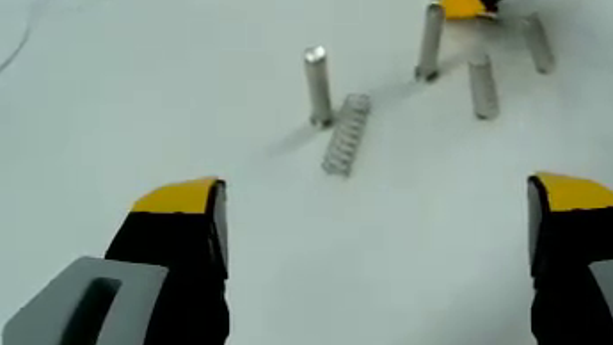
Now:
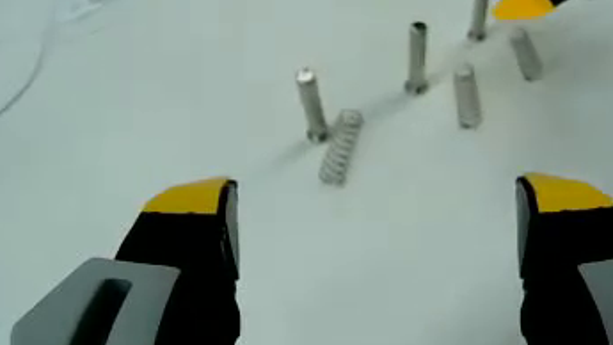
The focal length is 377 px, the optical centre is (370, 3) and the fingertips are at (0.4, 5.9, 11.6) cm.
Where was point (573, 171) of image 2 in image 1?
[584, 170]
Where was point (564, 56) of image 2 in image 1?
[574, 50]
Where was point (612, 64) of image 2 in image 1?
out of view
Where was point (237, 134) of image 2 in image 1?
[236, 118]
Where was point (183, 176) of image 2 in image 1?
[175, 170]
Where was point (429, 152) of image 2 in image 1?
[439, 143]
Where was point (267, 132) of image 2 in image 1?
[268, 117]
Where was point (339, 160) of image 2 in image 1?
[345, 148]
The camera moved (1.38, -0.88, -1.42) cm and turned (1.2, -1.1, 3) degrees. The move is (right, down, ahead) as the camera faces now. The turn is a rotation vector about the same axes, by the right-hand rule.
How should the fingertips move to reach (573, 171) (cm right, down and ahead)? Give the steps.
Same point in image 1: (584, 170)
Lens distortion: too large to triangulate
Estimated depth ~ 20.2 cm
Right of the camera ~ 13.1 cm
Down from the camera ~ 10.9 cm
From the fingertips = (right, down, depth) - fingertips = (13.1, 10.9, 20.2) - (0.4, 5.9, 11.6) = (12.7, 5.0, 8.6) cm
Is that point where the fingertips would close? no
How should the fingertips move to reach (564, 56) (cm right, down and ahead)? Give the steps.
Same point in image 1: (574, 50)
Lens distortion: too large to triangulate
Estimated depth ~ 29.2 cm
Right of the camera ~ 16.6 cm
Down from the camera ~ 4.5 cm
From the fingertips = (right, down, depth) - fingertips = (16.6, 4.5, 29.2) - (0.4, 5.9, 11.6) = (16.2, -1.4, 17.6) cm
Is that point where the fingertips would close? no
